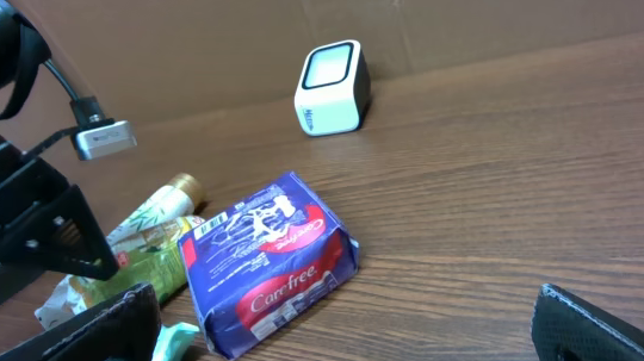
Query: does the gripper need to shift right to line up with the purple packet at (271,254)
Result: Nope.
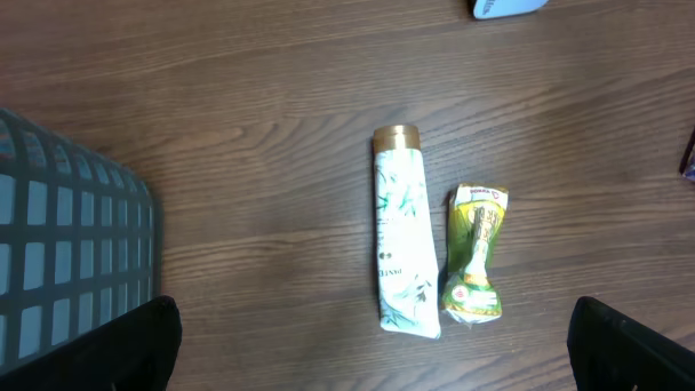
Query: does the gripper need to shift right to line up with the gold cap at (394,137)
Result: Yep.
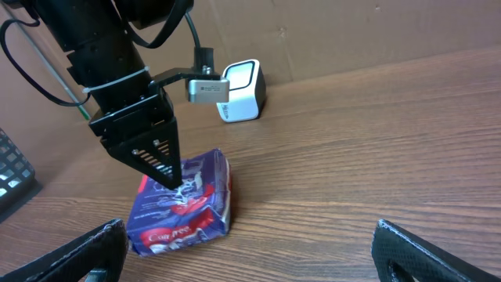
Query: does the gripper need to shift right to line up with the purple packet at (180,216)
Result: Nope.
